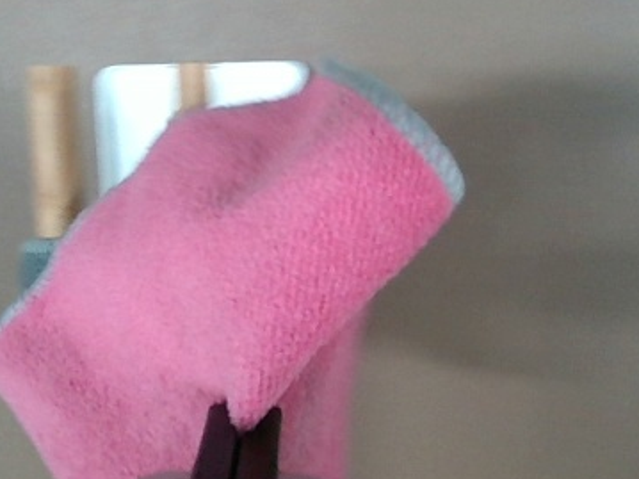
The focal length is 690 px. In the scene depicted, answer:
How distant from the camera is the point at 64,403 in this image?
7.21 inches

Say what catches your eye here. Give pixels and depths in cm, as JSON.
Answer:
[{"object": "tray", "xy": [141, 104], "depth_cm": 32.8}, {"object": "cloth", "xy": [230, 266], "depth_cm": 15.5}]

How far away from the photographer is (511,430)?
0.35 m

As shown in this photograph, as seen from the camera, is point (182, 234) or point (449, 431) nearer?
point (182, 234)

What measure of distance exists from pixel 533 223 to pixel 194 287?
8.31 inches

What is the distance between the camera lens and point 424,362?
349 mm

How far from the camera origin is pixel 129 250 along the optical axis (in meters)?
0.17

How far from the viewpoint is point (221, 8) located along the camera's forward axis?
319 millimetres

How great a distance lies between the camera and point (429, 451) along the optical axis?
0.36m

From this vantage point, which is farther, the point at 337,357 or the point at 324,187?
the point at 337,357

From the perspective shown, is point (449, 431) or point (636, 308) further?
point (449, 431)

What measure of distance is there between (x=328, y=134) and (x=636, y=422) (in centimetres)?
26.2

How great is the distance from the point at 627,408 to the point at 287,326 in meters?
0.25

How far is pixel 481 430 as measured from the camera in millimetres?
354

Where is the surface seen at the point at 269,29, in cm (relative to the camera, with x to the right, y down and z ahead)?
(-2.3, -9.8, 31.9)

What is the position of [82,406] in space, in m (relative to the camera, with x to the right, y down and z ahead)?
(-0.063, 0.044, 0.181)

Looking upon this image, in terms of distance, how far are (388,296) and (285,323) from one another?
199 millimetres

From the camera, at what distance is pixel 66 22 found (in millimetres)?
329
